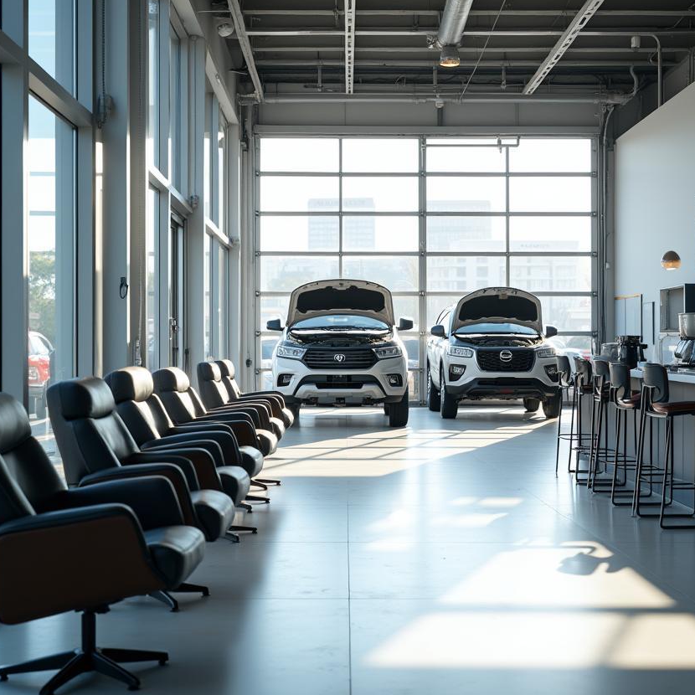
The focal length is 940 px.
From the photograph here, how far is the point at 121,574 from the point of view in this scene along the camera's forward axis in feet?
9.06

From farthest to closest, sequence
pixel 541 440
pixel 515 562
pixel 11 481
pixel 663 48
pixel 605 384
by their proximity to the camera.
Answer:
pixel 663 48 > pixel 541 440 > pixel 605 384 > pixel 515 562 > pixel 11 481

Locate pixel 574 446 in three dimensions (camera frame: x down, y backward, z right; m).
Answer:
(0.97, -9.22, 2.23)

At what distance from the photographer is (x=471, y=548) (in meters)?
4.85

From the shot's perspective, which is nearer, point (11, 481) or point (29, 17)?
point (11, 481)

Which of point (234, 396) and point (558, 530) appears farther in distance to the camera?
point (234, 396)

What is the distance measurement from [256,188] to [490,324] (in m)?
5.18

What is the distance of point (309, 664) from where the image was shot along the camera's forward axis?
10.2 ft

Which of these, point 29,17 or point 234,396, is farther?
point 234,396

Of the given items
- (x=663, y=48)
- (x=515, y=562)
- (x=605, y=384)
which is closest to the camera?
(x=515, y=562)

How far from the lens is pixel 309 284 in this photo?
11943 mm

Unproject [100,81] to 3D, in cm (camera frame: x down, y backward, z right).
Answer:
(-172, -610, -160)

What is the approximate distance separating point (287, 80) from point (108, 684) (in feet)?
44.7

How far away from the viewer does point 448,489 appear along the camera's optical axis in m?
6.74

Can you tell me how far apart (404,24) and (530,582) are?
404 inches

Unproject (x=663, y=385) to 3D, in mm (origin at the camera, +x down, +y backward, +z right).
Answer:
(233, -5731, 1933)

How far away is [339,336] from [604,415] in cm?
412

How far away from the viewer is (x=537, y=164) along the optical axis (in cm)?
1578

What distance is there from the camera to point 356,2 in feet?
38.9

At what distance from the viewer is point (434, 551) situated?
477cm

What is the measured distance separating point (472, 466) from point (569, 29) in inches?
237

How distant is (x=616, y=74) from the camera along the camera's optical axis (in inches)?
599

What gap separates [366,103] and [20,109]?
11.6 m
